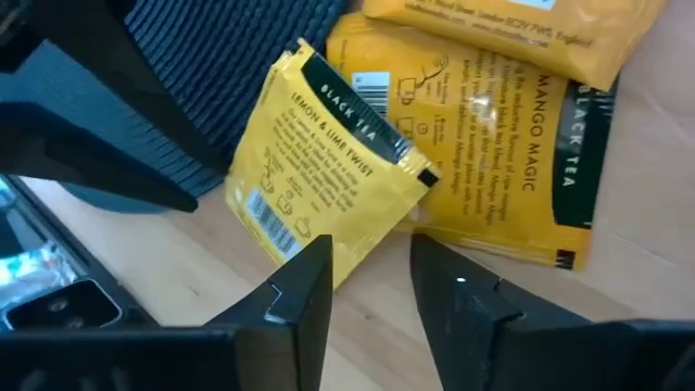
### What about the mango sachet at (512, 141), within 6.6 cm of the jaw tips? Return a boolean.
True

